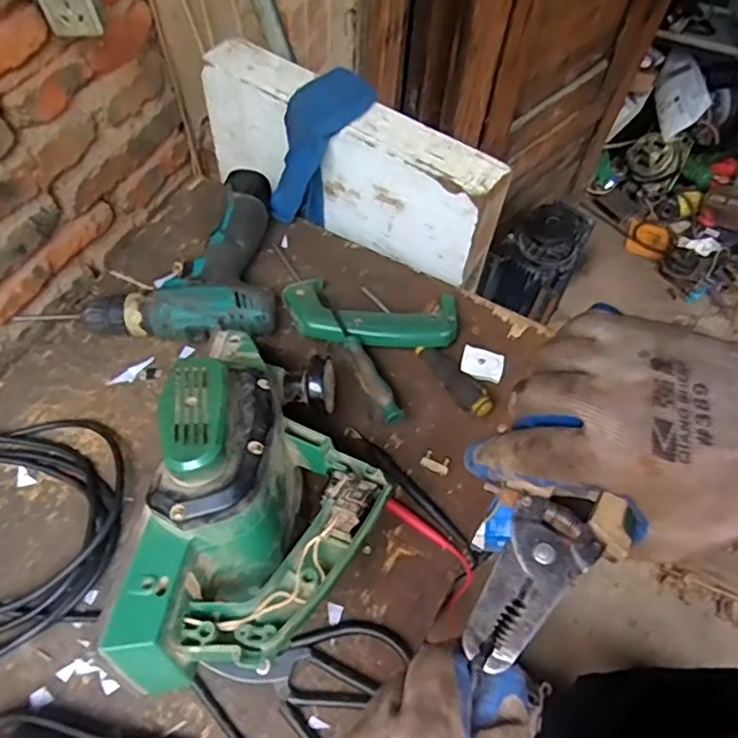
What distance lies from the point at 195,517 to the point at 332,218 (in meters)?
0.409

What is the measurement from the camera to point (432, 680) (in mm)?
225

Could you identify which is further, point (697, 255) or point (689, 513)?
point (697, 255)

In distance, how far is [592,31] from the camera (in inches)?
35.34

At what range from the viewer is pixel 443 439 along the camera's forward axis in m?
0.565

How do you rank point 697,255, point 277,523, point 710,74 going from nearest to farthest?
point 277,523 → point 710,74 → point 697,255

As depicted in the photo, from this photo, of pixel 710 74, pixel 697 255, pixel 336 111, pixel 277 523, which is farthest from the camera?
pixel 697 255

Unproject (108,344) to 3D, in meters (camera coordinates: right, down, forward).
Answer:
(-0.248, -0.023, 0.592)

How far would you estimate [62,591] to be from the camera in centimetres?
49.0

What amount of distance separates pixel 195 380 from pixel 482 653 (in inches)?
10.77

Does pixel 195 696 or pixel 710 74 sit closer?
pixel 195 696

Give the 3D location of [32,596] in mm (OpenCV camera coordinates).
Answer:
(-263, 178, 487)

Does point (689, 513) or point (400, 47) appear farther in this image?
point (400, 47)

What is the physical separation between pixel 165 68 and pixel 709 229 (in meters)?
1.099

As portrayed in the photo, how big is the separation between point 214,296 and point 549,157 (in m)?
0.809

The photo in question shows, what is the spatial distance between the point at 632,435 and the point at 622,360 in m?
0.036

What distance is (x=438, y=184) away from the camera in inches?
22.79

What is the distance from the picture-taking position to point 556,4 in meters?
0.806

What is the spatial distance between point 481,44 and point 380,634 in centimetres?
69.6

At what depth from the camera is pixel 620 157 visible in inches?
54.00

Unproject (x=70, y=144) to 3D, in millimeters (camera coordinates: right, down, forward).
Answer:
(-331, -249, 690)

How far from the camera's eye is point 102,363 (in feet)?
1.916

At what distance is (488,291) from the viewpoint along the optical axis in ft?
4.082
